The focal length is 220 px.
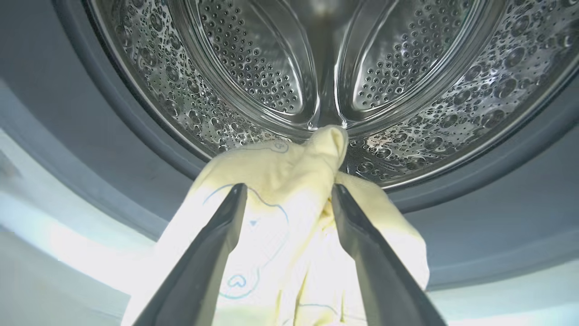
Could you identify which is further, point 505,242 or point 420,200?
point 420,200

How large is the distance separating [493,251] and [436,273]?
3.0cm

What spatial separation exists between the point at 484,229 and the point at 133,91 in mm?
255

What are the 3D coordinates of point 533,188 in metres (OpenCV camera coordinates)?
(0.117, 0.015, 0.100)

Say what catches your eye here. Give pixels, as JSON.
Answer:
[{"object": "clothes", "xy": [271, 163]}, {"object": "grey gasket", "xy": [113, 135]}]

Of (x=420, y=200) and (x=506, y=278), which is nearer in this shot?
(x=506, y=278)

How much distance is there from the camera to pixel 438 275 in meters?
0.118

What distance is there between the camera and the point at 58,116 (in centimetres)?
11.6

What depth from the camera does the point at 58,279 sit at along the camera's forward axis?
153 millimetres

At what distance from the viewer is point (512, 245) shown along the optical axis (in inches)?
4.00

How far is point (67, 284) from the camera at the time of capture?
15.6 centimetres

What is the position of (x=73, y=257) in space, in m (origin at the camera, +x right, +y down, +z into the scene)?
(-0.157, 0.073, 0.154)

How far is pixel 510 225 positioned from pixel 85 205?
0.224 m

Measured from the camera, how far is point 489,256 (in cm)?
10.7

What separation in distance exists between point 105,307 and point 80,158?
0.128 meters

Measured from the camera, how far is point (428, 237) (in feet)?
0.435

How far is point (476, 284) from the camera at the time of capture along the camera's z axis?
109 mm
